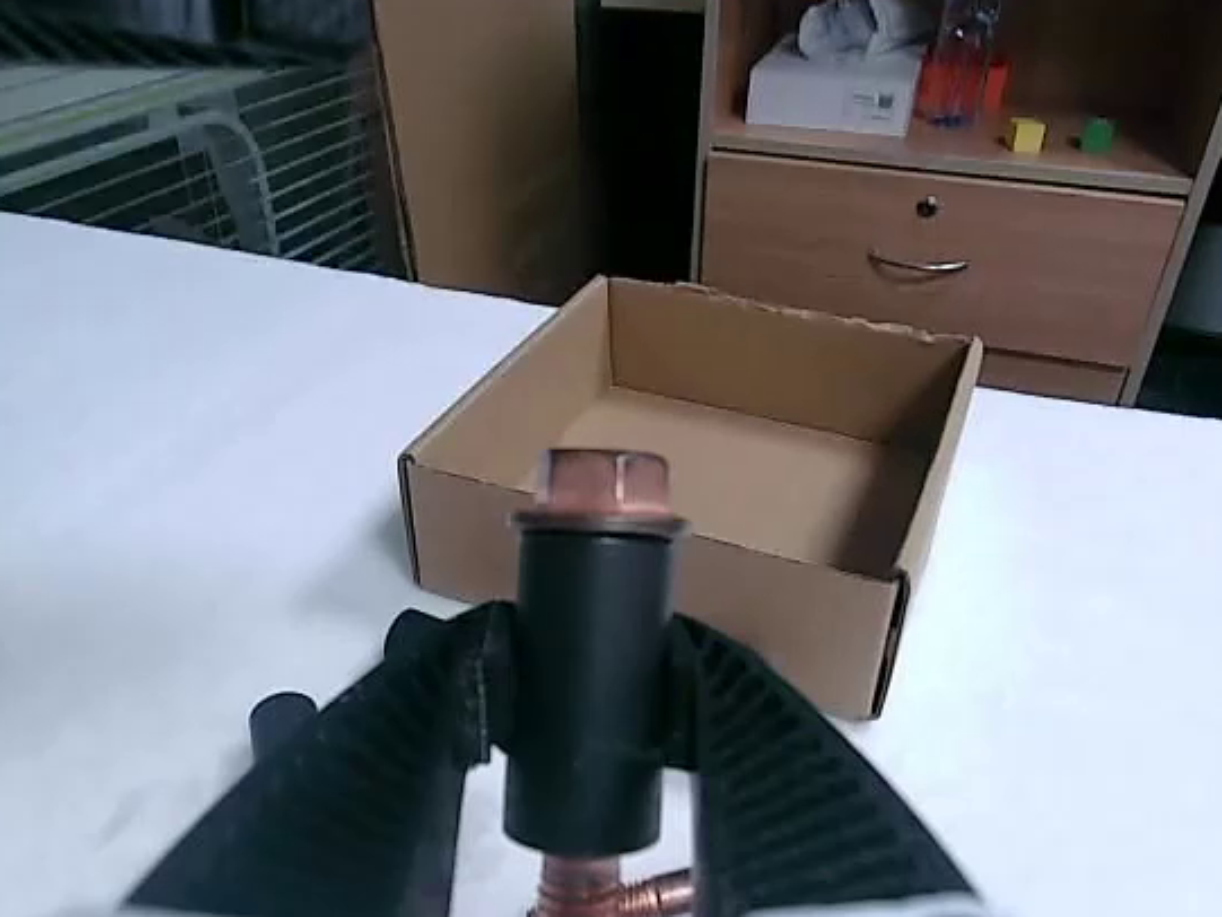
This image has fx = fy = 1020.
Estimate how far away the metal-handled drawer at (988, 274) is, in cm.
113.4
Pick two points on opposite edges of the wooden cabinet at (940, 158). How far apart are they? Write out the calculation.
True span ≈ 53.2 cm
Endpoints: (701, 146), (1211, 173)
Span in the image = √((1211 - 701)² + (173 - 146)²) = 511 px
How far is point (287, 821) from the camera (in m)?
0.092
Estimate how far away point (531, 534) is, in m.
0.130
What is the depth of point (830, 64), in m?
1.174
